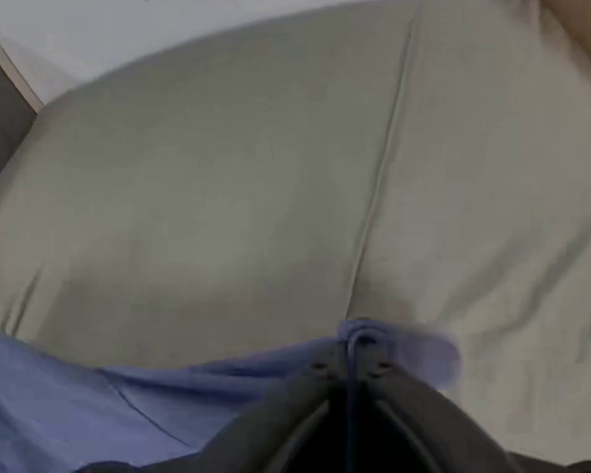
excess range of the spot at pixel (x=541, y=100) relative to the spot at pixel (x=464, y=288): 7.7 centimetres
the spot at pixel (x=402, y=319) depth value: 29.2 centimetres
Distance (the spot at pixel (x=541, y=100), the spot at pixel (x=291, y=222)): 36.5 centimetres
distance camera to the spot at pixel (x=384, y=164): 38.3 centimetres
